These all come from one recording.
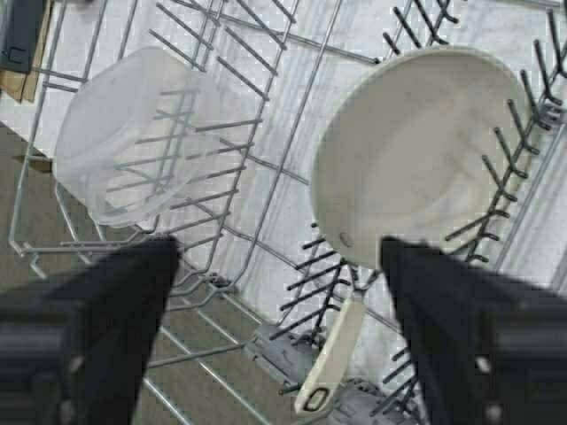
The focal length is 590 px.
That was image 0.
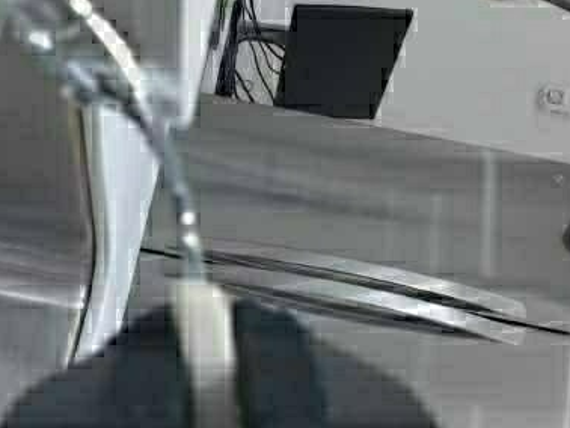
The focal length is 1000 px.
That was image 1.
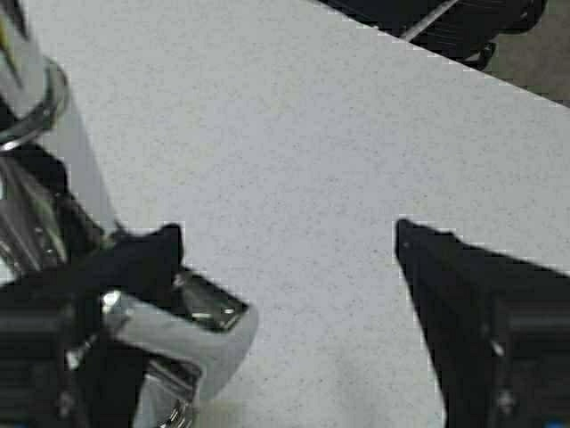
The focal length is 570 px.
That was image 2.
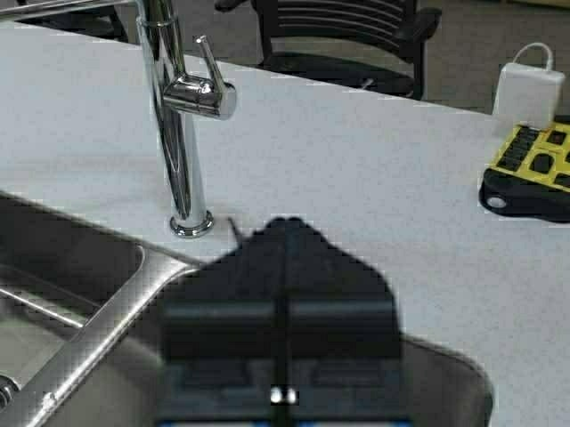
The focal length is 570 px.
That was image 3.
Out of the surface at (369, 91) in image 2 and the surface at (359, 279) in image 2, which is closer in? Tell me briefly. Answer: The surface at (359, 279) in image 2 sits closer.
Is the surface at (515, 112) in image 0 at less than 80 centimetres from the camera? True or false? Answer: true
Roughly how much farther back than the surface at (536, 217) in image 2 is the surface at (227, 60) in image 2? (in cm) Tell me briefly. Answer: Estimated 10.0 centimetres.
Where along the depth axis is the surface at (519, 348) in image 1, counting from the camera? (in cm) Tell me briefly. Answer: Somewhere near 221.4 centimetres.
